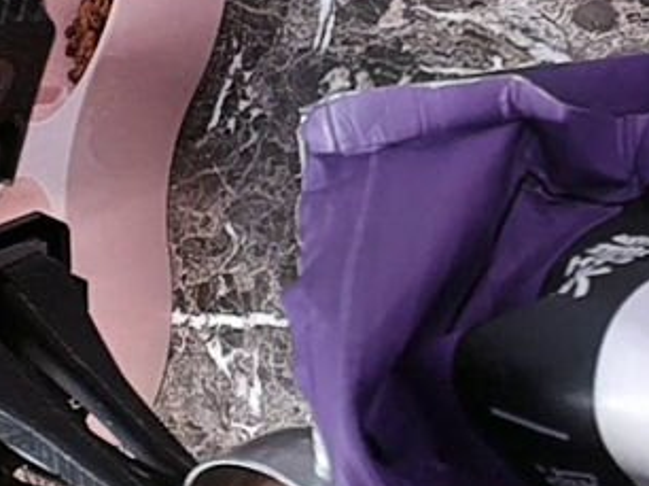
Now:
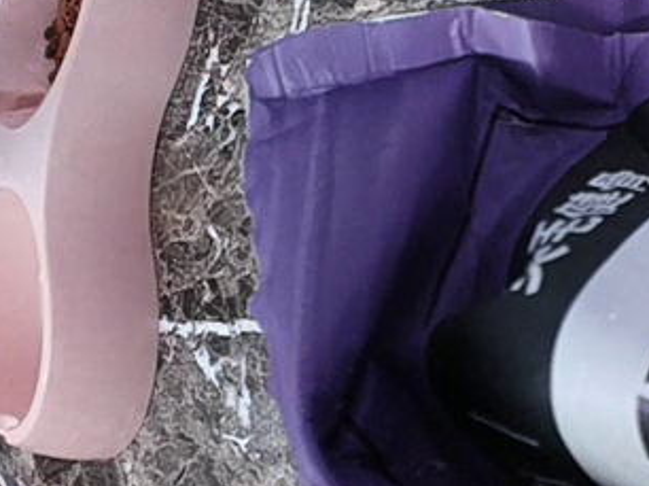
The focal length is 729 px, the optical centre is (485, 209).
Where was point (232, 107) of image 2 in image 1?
[254, 111]
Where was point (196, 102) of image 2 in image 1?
[217, 106]
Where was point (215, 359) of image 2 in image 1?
[227, 351]
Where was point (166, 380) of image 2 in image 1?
[177, 370]
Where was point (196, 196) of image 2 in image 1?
[214, 194]
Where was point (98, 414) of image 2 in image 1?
hidden
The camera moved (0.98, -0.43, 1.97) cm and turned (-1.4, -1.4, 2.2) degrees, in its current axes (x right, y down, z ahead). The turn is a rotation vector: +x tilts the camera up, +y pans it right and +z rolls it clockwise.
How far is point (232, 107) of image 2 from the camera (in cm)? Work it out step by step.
Match in image 1: (254, 111)
Lens distortion: too large to triangulate
Depth ≈ 29.1 cm
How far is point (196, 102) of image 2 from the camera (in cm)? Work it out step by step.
Match in image 1: (217, 106)
Lens distortion: too large to triangulate
Depth ≈ 30.6 cm
